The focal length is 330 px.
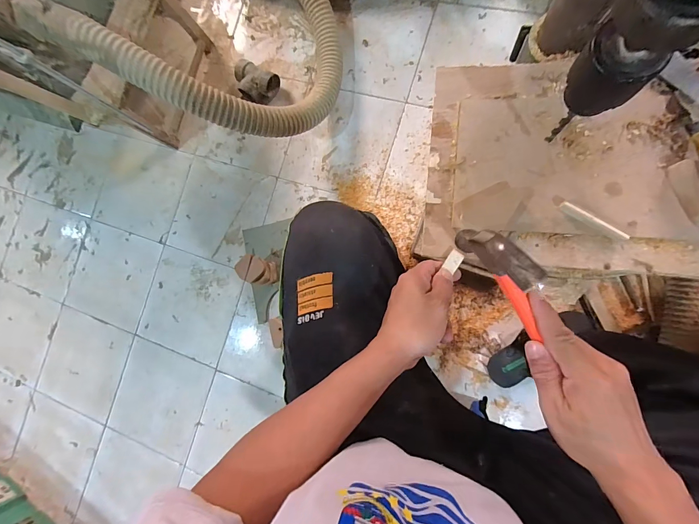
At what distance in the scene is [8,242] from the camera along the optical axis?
44.59 inches

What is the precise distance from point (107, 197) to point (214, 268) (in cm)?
45.0

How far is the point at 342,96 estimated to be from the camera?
3.122 ft

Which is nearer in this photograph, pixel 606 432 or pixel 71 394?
pixel 606 432

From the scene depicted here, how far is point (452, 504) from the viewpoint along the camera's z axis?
0.937ft

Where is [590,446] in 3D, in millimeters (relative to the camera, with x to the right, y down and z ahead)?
(198, 152, 274)

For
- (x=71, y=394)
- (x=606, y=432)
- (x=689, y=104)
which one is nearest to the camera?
(x=606, y=432)

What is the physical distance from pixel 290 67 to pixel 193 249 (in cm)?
62.6

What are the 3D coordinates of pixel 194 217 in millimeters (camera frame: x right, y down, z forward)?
(-477, -136, 1019)

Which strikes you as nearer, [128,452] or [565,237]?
[565,237]

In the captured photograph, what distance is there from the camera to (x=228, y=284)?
98.6 centimetres

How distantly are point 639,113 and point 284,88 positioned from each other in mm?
890

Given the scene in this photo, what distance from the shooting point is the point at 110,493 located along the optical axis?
106.5cm

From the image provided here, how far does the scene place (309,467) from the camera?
313mm

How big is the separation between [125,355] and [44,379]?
1.037 ft

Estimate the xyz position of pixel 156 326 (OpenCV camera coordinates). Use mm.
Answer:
(-594, 198, 1022)

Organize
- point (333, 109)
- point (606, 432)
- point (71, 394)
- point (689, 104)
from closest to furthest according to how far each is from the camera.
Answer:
point (606, 432) < point (689, 104) < point (333, 109) < point (71, 394)

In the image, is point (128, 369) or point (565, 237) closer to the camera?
point (565, 237)

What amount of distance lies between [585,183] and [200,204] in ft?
3.162

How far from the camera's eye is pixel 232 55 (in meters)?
1.042

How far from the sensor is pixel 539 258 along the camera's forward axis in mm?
395

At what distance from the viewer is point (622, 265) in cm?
37.6

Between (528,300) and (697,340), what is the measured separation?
68.4 cm
